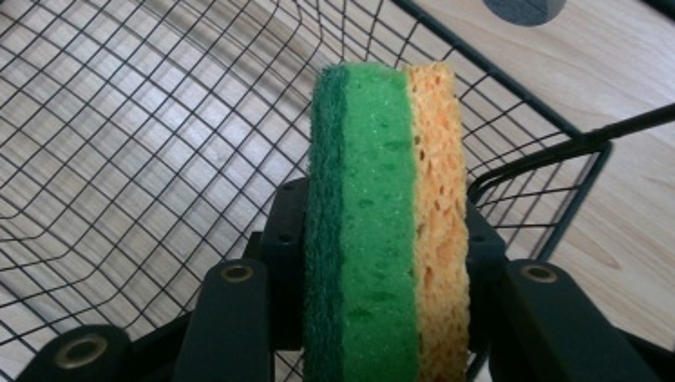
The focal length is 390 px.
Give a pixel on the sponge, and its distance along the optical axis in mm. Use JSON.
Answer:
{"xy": [388, 239], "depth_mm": 64}

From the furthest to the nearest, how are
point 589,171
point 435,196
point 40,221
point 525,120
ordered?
point 525,120, point 40,221, point 589,171, point 435,196

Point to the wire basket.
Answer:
(85,149)

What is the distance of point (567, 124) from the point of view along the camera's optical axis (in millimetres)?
110

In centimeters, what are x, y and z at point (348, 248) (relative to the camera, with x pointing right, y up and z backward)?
(0.2, -0.9, -6.3)

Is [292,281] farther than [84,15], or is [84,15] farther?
[84,15]

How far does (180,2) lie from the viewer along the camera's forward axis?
183 millimetres

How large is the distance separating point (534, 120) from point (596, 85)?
3.9 centimetres

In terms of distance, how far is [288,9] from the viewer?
0.615 ft

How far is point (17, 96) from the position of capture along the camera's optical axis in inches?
6.72

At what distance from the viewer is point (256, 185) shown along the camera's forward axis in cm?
17.3

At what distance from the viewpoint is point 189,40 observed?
181 millimetres

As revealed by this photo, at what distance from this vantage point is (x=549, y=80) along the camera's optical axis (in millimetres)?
195

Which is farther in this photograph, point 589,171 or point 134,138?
point 134,138

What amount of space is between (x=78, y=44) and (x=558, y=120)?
0.651ft

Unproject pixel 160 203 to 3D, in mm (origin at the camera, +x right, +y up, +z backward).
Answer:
(-77, -5, -169)

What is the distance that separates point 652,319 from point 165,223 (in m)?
0.221

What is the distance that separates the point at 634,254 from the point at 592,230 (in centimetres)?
2.2

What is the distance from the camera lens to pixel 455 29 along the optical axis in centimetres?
19.5
